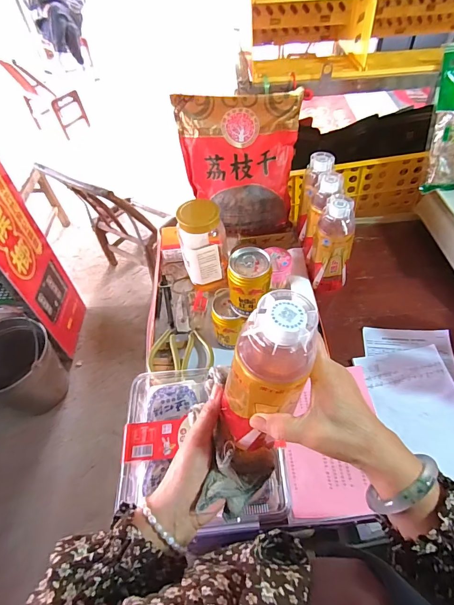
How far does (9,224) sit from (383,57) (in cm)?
112.4

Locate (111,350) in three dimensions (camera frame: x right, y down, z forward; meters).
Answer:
(-0.469, 0.203, 1.545)

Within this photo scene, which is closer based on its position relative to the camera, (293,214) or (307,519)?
(307,519)

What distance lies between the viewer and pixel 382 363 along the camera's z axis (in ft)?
1.824

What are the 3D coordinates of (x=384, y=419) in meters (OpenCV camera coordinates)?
(0.229, 0.168, 0.500)

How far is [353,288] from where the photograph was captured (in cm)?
66.0

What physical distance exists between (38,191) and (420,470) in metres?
2.049

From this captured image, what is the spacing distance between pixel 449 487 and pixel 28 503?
4.319 feet

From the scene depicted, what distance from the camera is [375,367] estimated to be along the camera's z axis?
0.552 meters

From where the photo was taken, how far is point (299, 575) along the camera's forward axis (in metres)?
0.233

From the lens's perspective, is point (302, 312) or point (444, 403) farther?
point (444, 403)

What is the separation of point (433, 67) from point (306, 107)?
202.4cm

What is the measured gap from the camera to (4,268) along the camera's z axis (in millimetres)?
1178

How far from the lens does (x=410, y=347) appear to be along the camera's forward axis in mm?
564

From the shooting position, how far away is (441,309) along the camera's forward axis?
0.589 meters

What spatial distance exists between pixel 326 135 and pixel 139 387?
0.631 meters

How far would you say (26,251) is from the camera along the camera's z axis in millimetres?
1270

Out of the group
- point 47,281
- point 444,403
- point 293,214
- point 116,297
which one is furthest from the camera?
point 116,297

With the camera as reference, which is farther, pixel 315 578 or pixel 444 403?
pixel 444 403

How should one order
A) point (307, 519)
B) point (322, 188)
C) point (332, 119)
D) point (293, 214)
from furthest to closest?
point (332, 119) > point (293, 214) > point (322, 188) > point (307, 519)

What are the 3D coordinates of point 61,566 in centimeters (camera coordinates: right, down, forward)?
(-13.0, 21.2, 29.8)

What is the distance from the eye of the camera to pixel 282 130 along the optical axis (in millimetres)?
616

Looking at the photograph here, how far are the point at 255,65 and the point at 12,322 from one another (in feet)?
3.952
